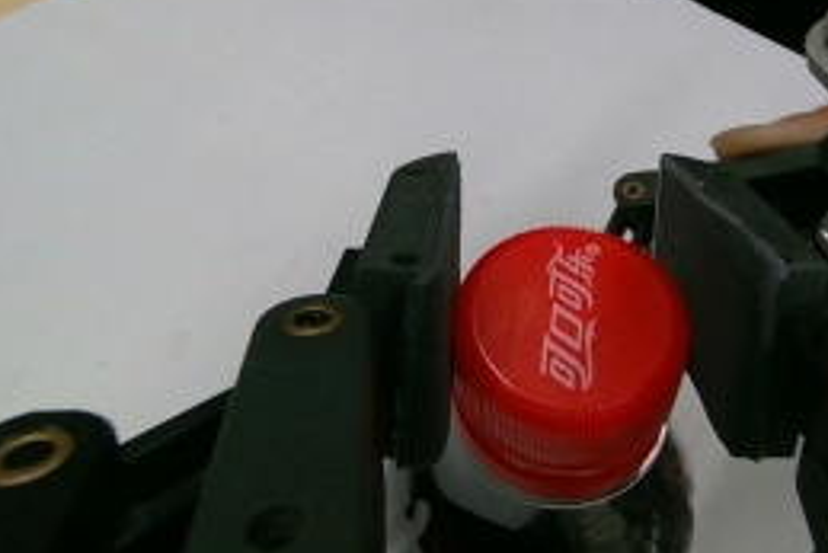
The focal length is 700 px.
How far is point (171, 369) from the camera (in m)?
0.27
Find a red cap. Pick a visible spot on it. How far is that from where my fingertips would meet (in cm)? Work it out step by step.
Where the fingertips would meet: at (573, 220), depth ≈ 11.2 cm
Red cap: at (570, 356), depth ≈ 8.7 cm
Forward = object depth - fingertip depth = 8.7 - 11.2 = -2.5 cm
Right of the fingertips ≈ -0.2 cm
Down from the fingertips ≈ 1.7 cm
Straight-line distance = √(forward² + right² + down²) = √((-2.5)² + (-0.2)² + 1.7²) = 3.0 cm
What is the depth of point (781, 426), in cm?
8.3
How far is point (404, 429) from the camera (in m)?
0.08
